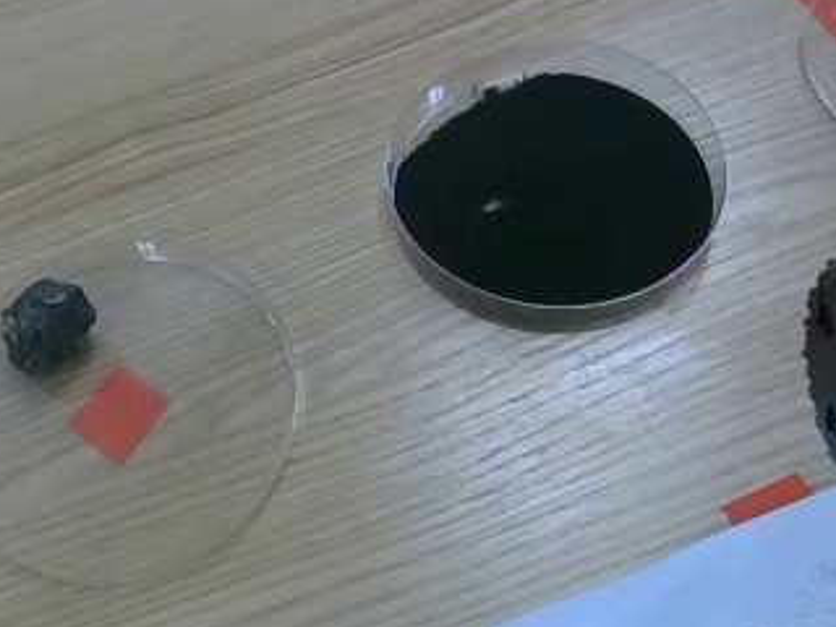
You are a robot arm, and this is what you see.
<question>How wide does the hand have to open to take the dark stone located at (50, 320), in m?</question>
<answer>0.026 m</answer>
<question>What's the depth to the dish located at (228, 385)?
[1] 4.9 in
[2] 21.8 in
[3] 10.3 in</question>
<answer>3</answer>
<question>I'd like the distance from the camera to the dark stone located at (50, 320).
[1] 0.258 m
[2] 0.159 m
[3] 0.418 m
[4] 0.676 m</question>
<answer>1</answer>
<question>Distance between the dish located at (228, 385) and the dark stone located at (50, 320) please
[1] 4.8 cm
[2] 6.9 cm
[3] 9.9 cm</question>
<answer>1</answer>
